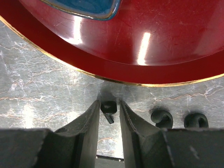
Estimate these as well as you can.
**I need to center on the red plate at column 157, row 52. Shift left or right?**
Right

**Left/right offset of the earbud at column 108, row 108 with respect to the end effector? Measure in mm.**
2 millimeters to the left

**How far to go forward till I'm level with the red plate at column 157, row 52? Measure in mm.**
~21 millimeters

